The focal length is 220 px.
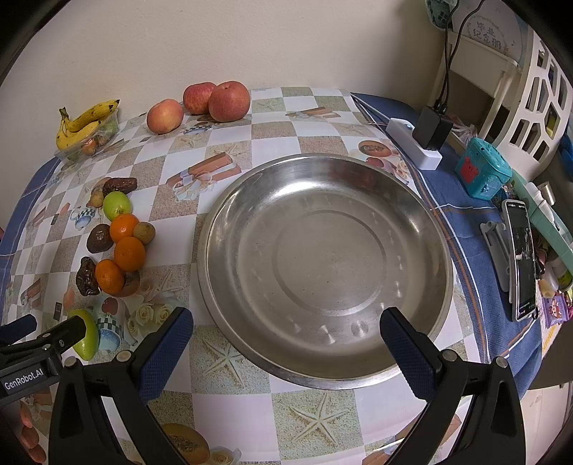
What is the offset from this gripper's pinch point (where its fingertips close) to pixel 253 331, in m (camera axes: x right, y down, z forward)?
(-0.026, 0.030, 0.032)

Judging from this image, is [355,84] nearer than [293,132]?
No

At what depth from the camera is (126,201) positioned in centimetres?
21.4

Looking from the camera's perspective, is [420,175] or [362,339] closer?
[362,339]

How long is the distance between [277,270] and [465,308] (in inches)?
8.24

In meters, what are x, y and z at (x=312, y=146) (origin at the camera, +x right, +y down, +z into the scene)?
(0.038, -0.138, 0.283)

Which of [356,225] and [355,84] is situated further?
[355,84]

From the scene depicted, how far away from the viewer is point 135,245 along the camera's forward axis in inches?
7.12

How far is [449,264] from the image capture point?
6.56 inches

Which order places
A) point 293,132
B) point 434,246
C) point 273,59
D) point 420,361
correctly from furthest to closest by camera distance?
point 273,59, point 293,132, point 434,246, point 420,361

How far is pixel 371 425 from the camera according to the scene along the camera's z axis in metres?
0.125

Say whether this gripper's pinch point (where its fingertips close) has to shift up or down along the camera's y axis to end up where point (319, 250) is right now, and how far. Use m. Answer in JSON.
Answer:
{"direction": "up", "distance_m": 0.032}

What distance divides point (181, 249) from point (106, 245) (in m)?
0.103

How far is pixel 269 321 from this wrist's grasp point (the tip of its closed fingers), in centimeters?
5.4

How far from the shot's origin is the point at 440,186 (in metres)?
0.257

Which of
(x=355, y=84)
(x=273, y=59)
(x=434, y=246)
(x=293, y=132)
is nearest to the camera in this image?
(x=434, y=246)

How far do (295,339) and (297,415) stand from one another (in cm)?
6.5

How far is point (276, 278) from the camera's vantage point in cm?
19.5

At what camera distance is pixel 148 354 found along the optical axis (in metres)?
0.064

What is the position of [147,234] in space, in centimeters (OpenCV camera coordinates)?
(-14.4, -1.2, 19.8)

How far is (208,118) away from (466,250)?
0.472 metres

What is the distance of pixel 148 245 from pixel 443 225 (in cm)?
35.0

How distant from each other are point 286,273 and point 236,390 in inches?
4.39

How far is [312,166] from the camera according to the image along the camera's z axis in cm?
24.1

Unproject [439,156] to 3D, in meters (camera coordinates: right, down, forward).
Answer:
(0.248, -0.144, 0.268)

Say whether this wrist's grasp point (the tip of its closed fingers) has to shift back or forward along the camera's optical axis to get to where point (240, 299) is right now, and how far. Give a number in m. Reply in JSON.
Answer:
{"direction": "forward", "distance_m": 0.048}

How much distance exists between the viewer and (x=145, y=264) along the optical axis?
0.198 meters
